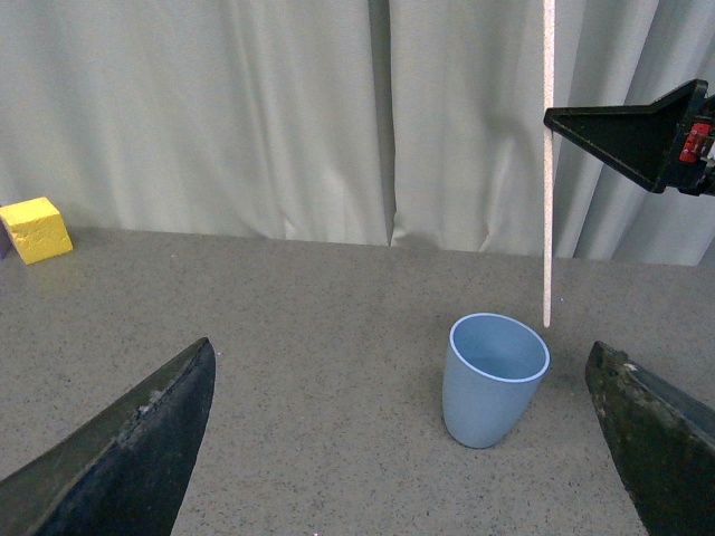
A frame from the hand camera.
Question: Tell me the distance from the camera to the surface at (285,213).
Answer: 0.66 m.

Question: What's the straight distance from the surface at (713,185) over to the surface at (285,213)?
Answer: They're about 0.50 m apart.

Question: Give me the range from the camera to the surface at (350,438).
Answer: I'd say 0.40 m.

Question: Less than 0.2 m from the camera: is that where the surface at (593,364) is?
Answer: yes

